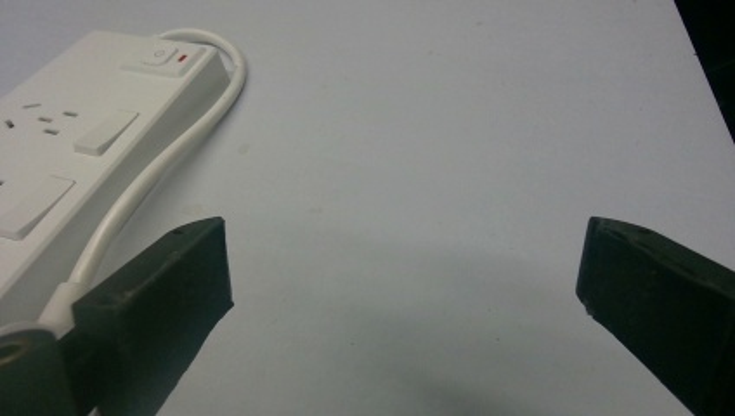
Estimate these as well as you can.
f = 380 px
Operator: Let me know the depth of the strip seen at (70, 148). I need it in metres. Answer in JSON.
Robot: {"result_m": 0.169}
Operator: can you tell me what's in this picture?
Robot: a white power strip with its cord sits on the left of a pale flat surface, with two dark gripper fingers reaching in from the sides.
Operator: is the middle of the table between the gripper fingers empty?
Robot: yes, it's empty
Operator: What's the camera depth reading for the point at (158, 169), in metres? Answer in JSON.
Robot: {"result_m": 0.172}
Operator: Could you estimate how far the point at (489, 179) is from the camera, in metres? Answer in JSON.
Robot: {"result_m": 0.185}
